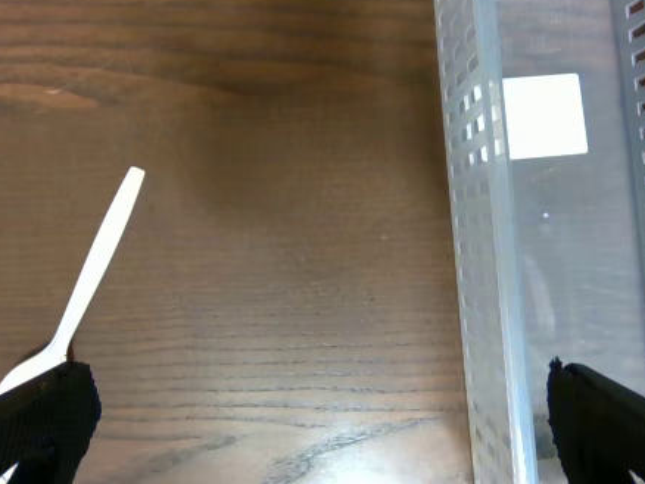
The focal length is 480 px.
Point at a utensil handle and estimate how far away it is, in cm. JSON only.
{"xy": [122, 205], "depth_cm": 25.5}
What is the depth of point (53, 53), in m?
0.258
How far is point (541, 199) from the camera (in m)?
0.265
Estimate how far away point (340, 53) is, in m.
0.264
